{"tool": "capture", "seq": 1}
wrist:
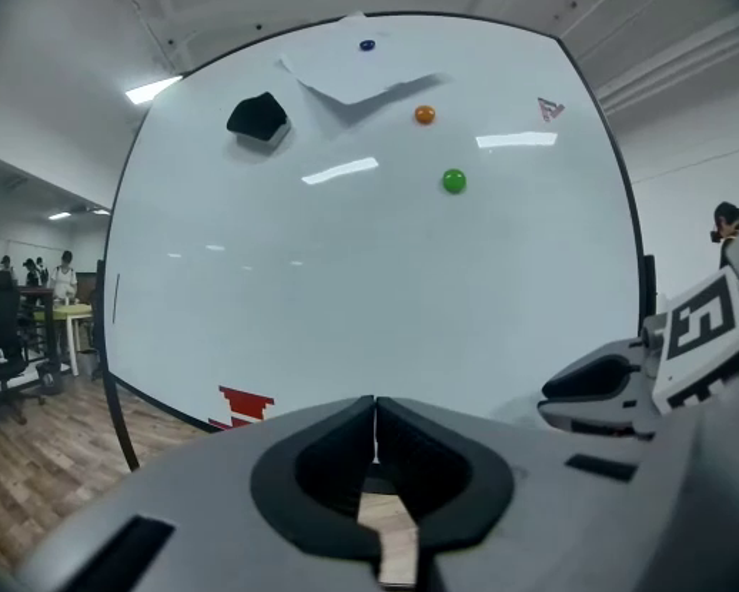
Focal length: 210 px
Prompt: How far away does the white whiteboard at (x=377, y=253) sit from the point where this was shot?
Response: 10.5 inches

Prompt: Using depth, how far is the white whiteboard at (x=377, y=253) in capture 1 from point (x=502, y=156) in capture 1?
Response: 9.1 inches

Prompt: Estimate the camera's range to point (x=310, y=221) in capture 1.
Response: 11.0 inches

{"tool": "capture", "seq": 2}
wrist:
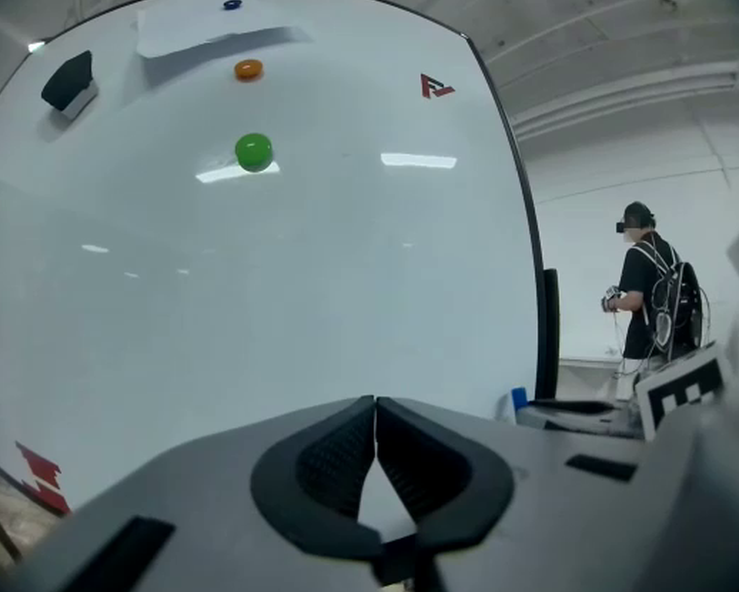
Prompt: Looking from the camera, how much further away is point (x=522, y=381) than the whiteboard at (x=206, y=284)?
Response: 3.6 inches

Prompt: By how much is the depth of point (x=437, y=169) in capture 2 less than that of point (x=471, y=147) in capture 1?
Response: 1.7 inches

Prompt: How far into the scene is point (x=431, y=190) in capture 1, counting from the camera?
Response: 10.1 inches

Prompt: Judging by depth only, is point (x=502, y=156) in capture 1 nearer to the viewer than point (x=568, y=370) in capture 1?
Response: No

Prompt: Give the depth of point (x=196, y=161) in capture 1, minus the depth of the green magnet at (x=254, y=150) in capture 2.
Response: 7.0 inches

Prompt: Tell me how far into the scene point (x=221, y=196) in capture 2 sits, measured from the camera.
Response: 5.6 inches

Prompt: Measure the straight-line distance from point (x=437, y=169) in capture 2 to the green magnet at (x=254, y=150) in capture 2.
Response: 7.0 inches

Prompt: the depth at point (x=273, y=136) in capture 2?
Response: 6.1 inches

